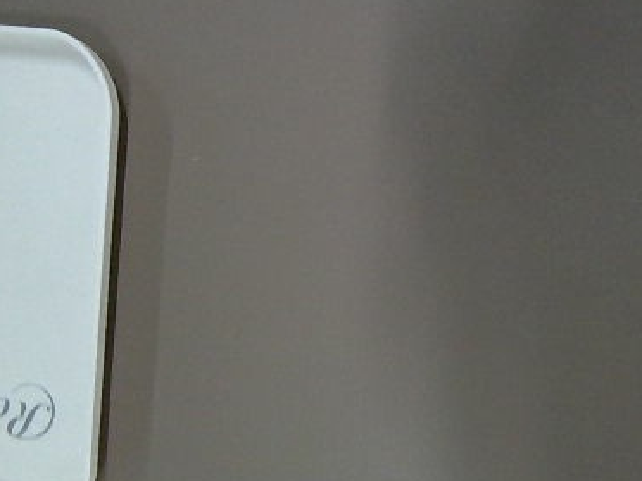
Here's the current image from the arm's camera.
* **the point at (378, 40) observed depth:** 30.0 centimetres
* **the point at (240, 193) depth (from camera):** 32.9 centimetres
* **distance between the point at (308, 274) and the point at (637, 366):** 12.9 centimetres
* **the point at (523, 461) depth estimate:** 29.4 centimetres
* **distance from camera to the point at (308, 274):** 32.1 centimetres
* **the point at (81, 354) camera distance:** 36.5 centimetres
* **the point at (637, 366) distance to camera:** 27.5 centimetres
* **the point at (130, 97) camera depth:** 34.4 centimetres
